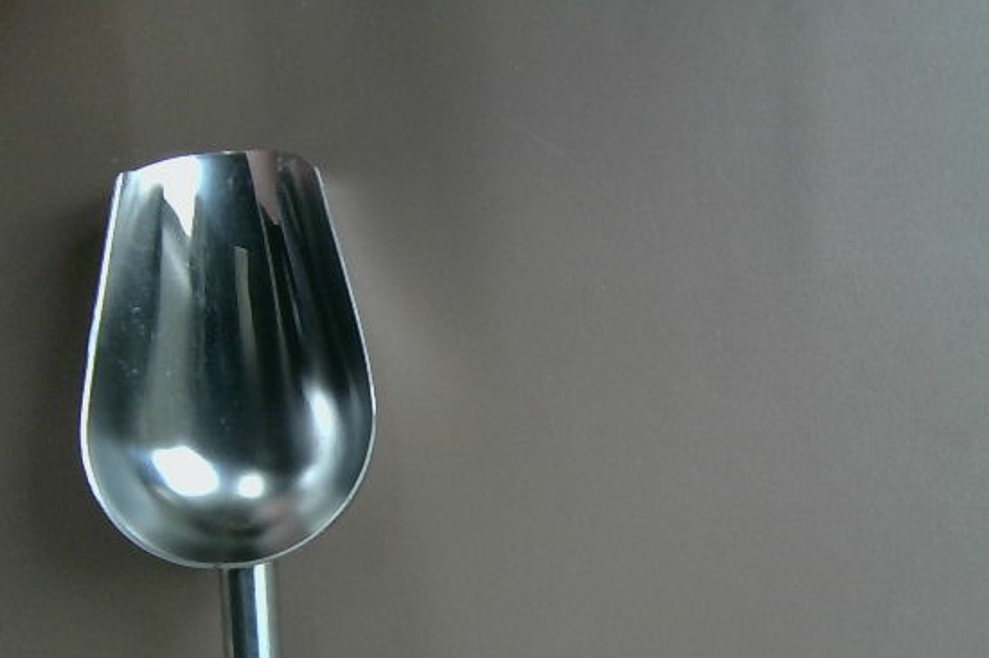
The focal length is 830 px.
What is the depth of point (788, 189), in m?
0.317
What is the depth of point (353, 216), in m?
0.312
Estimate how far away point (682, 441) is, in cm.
32.6
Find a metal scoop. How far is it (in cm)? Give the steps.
Position in the image: (229, 416)
Edges: (90, 485), (343, 505)
Apparent size = √((343 − 90)² + (505 − 485)²) = 254 px
Physical size ≈ 8.3 cm
Depth = focal length × physical size ÷ apparent size = 830 × 8.3 ÷ 254 = 27.1 cm
